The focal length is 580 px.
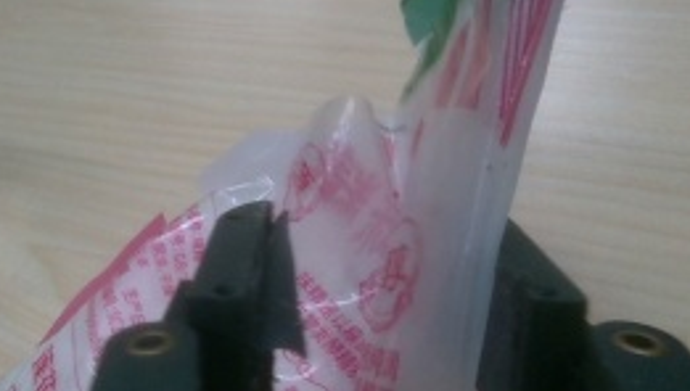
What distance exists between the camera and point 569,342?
2.87 inches

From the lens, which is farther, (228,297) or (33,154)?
(33,154)

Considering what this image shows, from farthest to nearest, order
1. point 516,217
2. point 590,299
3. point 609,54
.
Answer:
point 609,54
point 516,217
point 590,299

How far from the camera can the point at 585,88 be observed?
0.808ft

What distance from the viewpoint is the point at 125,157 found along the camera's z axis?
265 millimetres

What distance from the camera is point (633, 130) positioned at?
0.225 m

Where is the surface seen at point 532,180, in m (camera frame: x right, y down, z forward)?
(0.069, -0.005, 0.216)

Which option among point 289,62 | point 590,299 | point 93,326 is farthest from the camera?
point 289,62

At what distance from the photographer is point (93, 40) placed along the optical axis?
0.349 metres

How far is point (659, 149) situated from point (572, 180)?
0.114 ft

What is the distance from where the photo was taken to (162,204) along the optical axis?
9.39 inches

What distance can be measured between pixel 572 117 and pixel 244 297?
198 mm

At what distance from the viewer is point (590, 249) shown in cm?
19.3

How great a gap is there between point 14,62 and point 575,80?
1.061ft

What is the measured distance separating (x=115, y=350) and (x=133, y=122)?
23.9cm

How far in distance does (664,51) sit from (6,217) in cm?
29.7

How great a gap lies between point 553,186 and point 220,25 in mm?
215

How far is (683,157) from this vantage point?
21.3 centimetres

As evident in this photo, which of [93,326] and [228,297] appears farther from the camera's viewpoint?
[93,326]

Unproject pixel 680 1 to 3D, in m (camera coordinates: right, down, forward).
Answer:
(0.153, -0.089, 0.275)

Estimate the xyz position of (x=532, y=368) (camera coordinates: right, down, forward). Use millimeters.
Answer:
(24, 22, 74)

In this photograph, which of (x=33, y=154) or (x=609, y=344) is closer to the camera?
(x=609, y=344)

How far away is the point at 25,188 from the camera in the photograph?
26.1 cm
